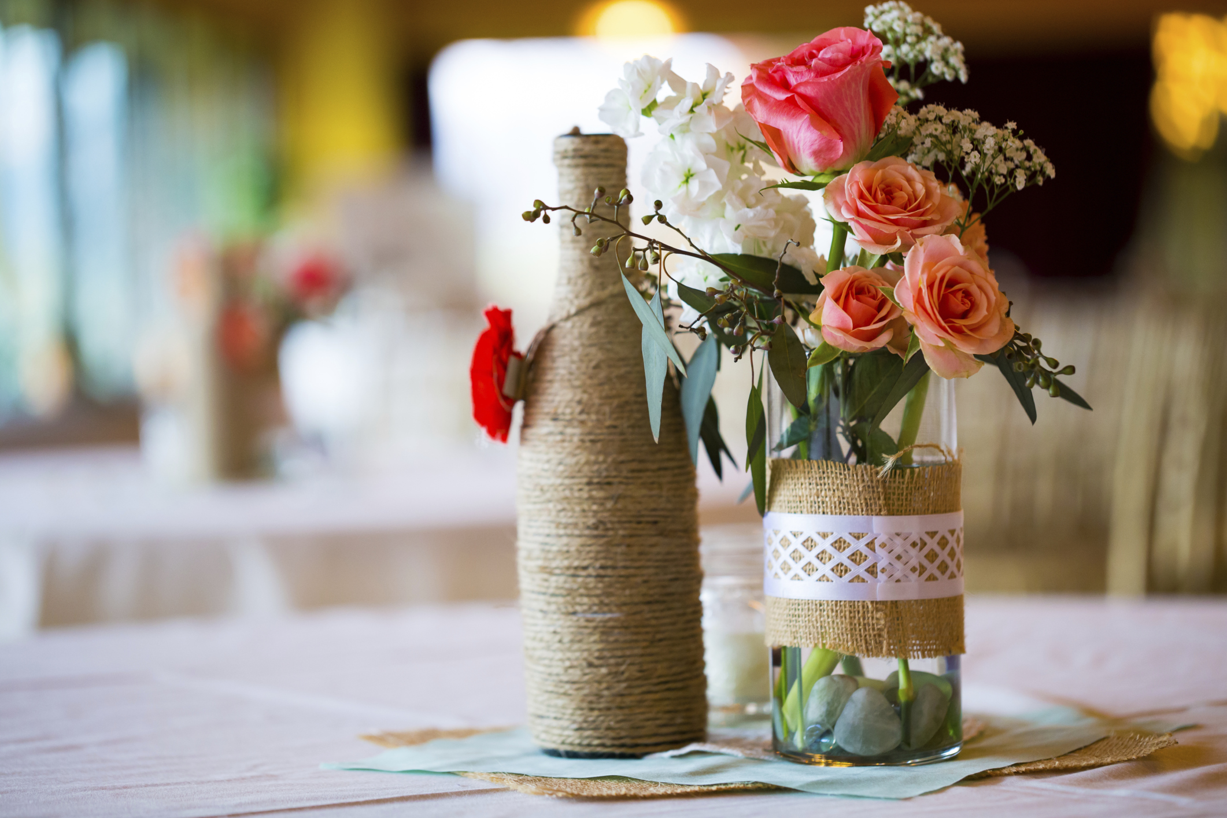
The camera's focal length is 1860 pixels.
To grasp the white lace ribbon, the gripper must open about 39 mm.
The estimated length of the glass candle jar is 112 mm.
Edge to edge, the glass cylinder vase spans 90 mm.
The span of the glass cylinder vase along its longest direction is 192 mm.
